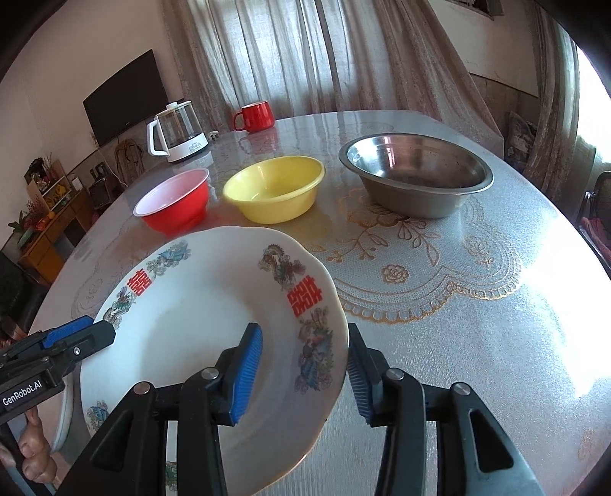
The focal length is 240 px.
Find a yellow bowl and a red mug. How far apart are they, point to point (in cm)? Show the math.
Yellow bowl: at (255, 188), depth ≈ 28.2 cm
Red mug: at (257, 116), depth ≈ 56.0 cm
Gap across the image ≈ 33.5 cm
Depth gap = 56.0 − 28.2 = 27.8 cm
Straight-line distance = √(gap across the image² + depth gap²) = √(33.5² + 27.8²) = 43.5 cm
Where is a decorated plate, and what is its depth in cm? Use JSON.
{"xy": [185, 305], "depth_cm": 17.5}
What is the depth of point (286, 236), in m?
0.163
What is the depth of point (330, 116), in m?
0.598
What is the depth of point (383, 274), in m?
0.177
